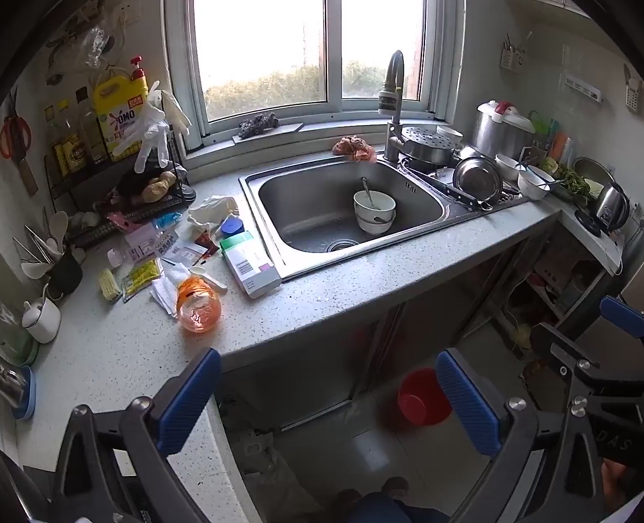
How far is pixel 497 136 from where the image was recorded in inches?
27.60

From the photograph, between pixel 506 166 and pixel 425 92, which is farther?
pixel 425 92

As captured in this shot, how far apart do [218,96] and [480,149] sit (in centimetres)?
96.5

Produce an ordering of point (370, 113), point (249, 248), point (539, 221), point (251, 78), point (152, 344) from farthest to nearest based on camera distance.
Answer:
1. point (370, 113)
2. point (251, 78)
3. point (539, 221)
4. point (249, 248)
5. point (152, 344)

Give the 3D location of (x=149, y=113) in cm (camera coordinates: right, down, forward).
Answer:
(-38.7, -33.5, 40.1)

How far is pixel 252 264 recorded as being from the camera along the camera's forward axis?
382 millimetres

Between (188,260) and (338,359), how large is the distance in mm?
360

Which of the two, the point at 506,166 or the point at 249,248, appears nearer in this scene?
the point at 249,248

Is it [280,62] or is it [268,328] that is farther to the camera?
[280,62]

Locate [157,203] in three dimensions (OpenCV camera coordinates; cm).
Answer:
(-40.9, -14.8, 52.6)

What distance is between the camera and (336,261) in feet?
1.347

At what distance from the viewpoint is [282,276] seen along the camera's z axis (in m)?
0.388

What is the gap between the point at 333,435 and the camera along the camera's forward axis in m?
0.825

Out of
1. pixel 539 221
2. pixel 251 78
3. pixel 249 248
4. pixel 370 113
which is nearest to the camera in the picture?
pixel 249 248

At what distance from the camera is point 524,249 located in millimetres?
615

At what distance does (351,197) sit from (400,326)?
452 millimetres

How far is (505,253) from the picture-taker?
62.1 centimetres

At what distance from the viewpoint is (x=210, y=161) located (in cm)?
65.4

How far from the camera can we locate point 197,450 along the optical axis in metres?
0.208

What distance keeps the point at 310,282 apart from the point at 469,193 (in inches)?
19.69

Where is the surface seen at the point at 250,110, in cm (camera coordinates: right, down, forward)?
(-23.6, -50.0, 71.1)

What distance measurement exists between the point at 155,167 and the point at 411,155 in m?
0.751

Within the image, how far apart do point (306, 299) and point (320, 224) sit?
47.7cm
